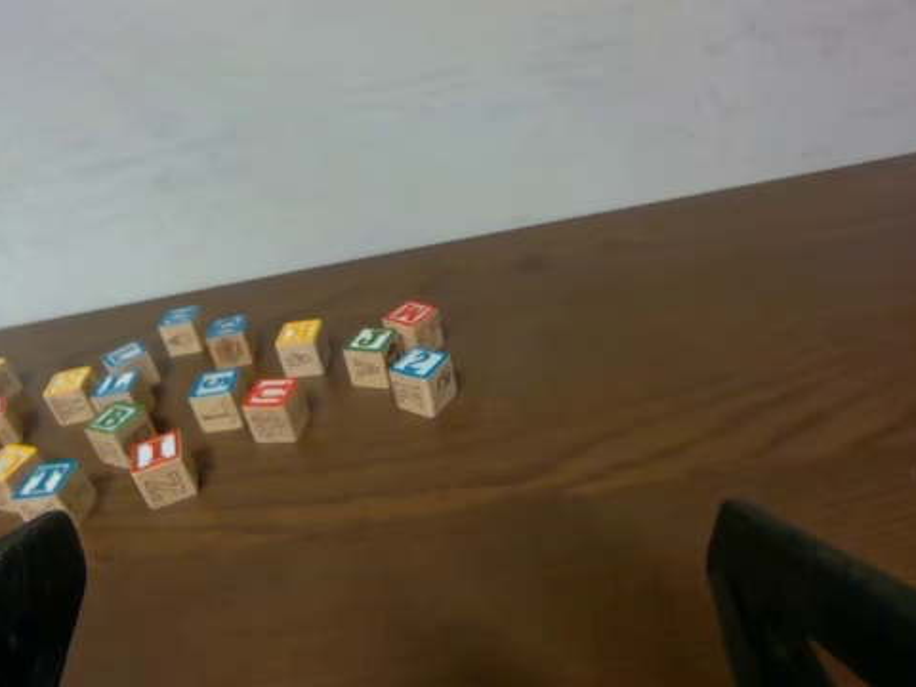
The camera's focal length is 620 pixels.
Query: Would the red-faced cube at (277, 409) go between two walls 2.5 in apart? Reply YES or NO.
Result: YES
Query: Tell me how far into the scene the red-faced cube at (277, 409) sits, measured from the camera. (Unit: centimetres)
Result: 37.9
